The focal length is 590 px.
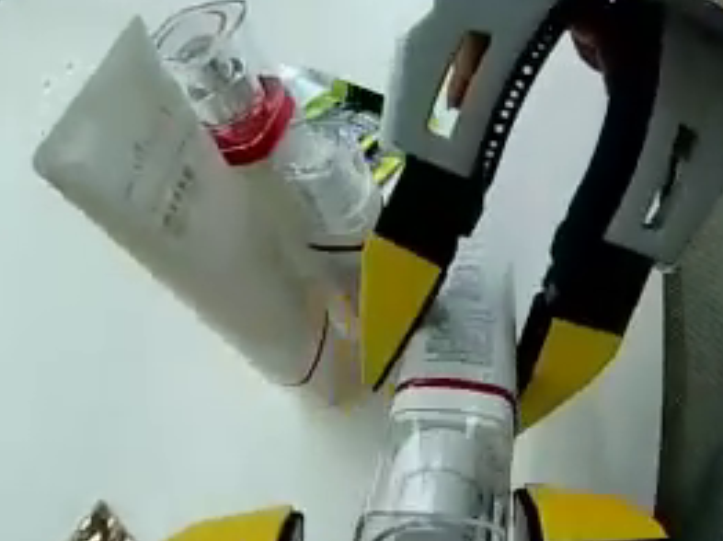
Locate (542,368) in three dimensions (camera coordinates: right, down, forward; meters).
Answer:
(0.048, 0.026, 0.148)

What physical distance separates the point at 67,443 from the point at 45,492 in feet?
0.112

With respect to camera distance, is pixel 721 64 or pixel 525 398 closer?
pixel 721 64

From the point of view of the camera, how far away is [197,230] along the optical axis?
17.5cm

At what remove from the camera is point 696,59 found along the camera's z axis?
0.367ft

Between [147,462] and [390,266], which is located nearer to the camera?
[390,266]

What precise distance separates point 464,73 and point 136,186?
9.2 cm

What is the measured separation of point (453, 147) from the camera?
13.4 centimetres

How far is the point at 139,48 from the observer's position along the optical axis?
0.154 meters

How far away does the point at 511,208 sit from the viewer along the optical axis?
307 mm

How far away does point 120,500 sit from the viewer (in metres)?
0.274

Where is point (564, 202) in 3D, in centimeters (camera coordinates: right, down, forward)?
(10.9, -3.5, 29.9)

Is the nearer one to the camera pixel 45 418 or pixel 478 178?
pixel 478 178

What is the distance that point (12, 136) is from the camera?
21.40 inches

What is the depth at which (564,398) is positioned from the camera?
0.497 ft

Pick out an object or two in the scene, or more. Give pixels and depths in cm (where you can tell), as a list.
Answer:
- see-through cap [434, 514]
- soft white tube [186, 208]: 17.1 cm
- red band [258, 122]

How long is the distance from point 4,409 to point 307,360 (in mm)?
241

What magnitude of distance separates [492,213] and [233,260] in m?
0.165
